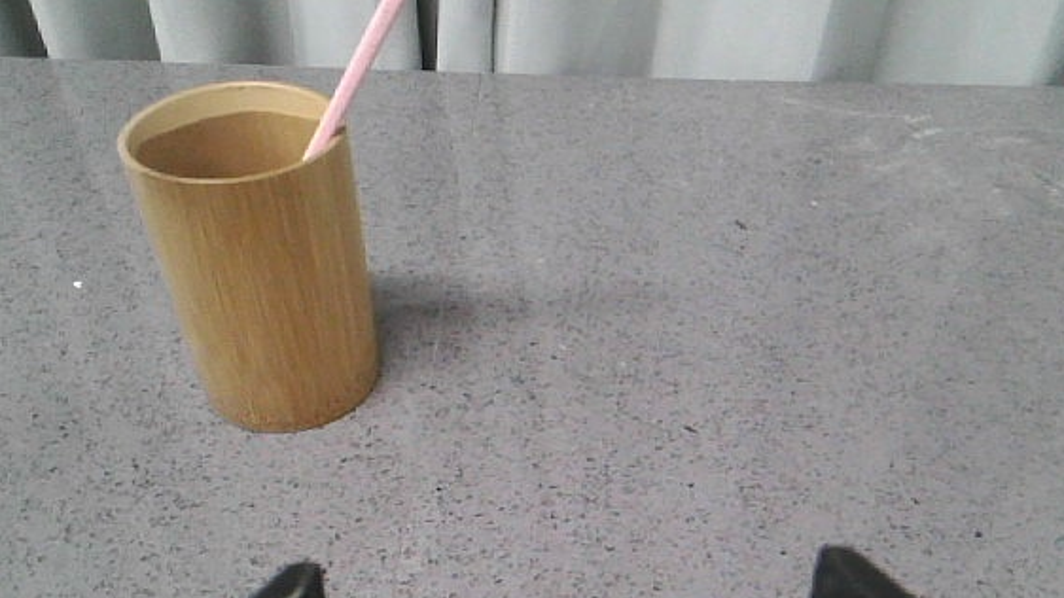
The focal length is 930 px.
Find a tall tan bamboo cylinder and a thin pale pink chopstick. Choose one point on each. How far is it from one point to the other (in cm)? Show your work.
Tall tan bamboo cylinder: at (260, 260), depth ≈ 34.8 cm
Thin pale pink chopstick: at (368, 50), depth ≈ 33.3 cm
Offset across the image ≈ 8.5 cm
Depth offset = 34.8 − 33.3 = 1.5 cm
Straight-line distance = √(offset across the image² + depth offset²) = √(8.5² + 1.5²) = 8.6 cm
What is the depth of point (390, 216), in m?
0.543
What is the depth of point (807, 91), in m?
0.680
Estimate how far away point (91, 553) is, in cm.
36.3
